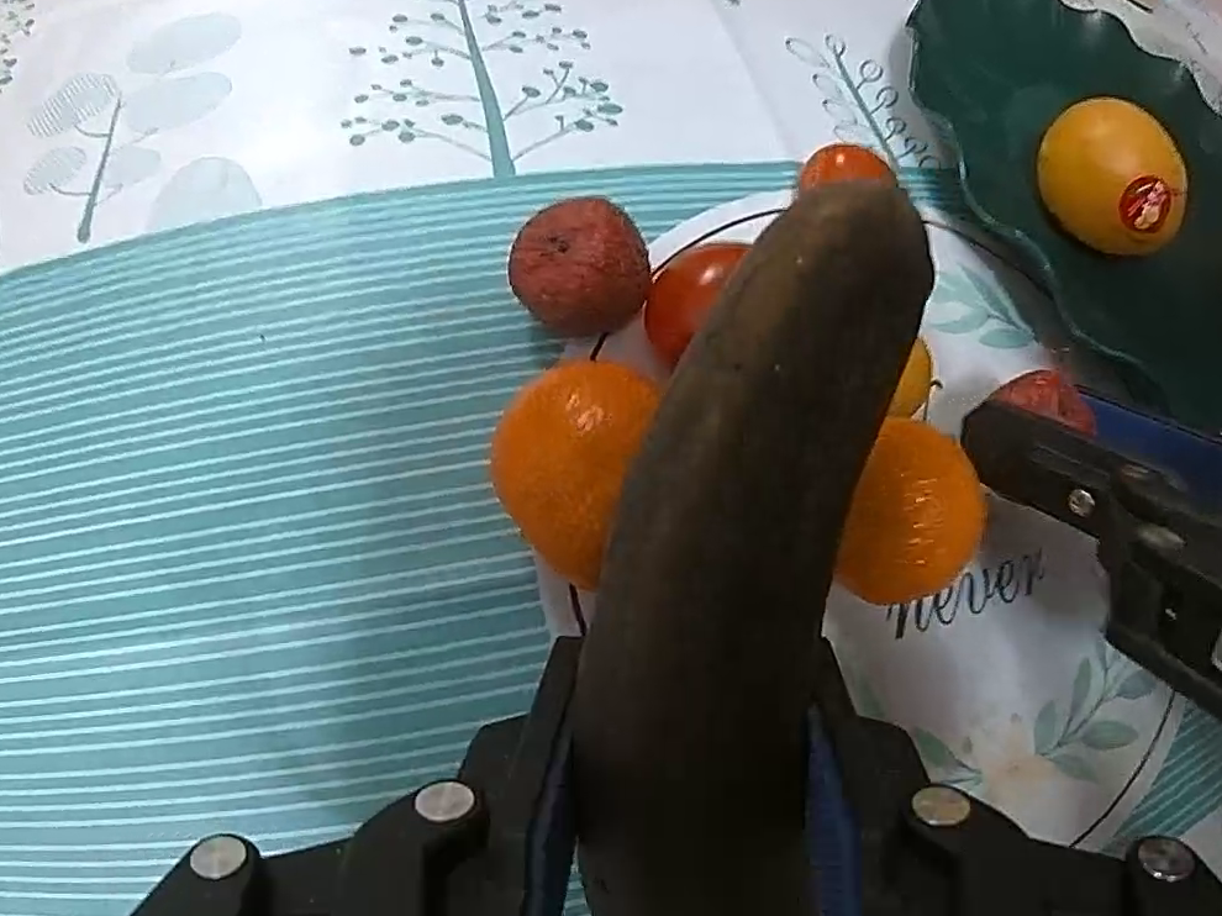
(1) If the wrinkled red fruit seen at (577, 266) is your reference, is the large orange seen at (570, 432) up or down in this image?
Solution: down
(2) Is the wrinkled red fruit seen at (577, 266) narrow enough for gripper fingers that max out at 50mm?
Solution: yes
